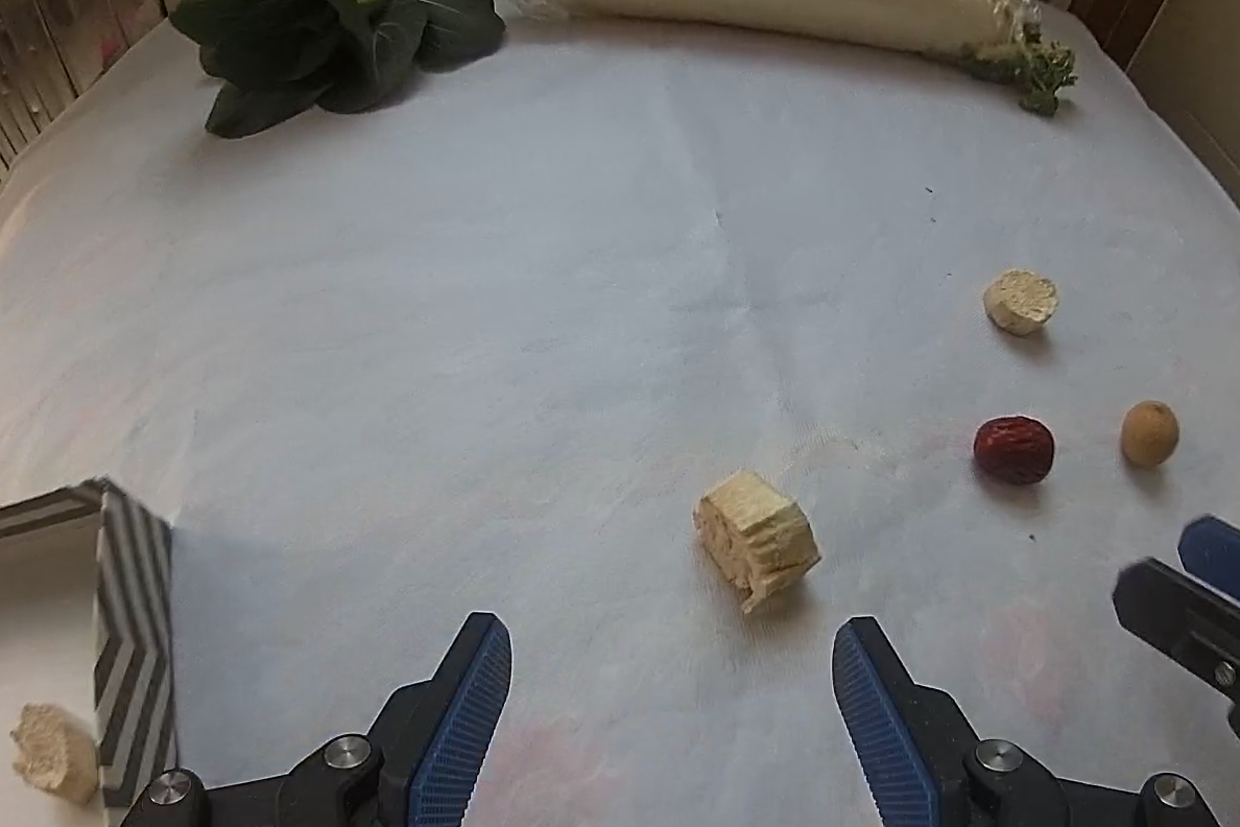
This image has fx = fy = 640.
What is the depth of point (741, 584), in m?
0.161
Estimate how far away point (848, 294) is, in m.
0.215
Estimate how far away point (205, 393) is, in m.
0.175
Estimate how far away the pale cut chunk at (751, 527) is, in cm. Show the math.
True size ≈ 3.0 cm
Opposite edges: (721, 481), (790, 587)
Size in pixels = √((790 - 721)² + (587 - 481)²) = 126 px
Distance from the camera = focal length × true size / size in pixels = 640 × 3.0 / 126 = 15.2 cm
